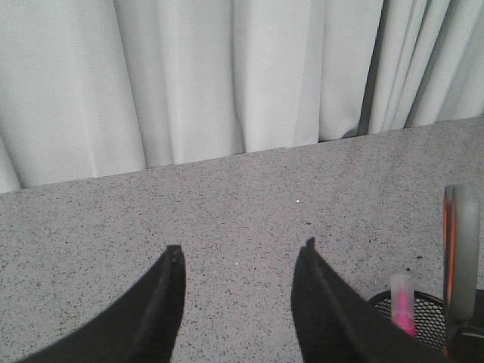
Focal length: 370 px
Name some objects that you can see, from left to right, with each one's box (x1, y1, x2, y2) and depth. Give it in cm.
white curtain: [0, 0, 484, 192], 42.3 cm
black mesh pen holder: [368, 290, 445, 353], 27.2 cm
pink marker: [391, 274, 416, 337], 25.5 cm

